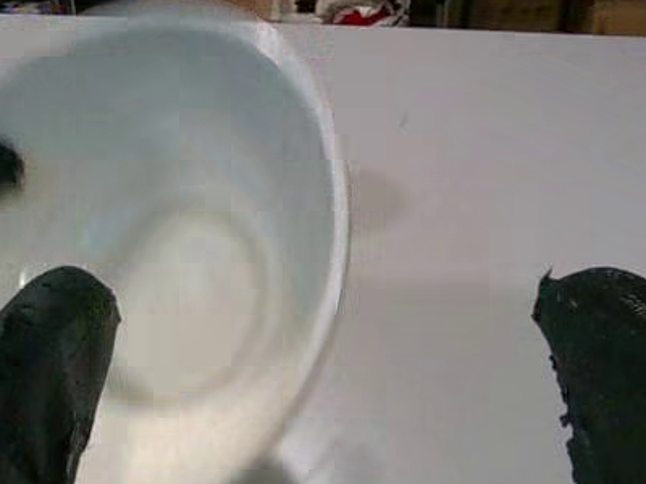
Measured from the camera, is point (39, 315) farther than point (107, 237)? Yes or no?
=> No.
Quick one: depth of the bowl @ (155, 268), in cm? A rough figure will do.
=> Approximately 23 centimeters.
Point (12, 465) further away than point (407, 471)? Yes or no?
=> No.
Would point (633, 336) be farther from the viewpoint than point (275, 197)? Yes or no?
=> No.
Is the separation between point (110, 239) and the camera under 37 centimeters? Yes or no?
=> Yes.
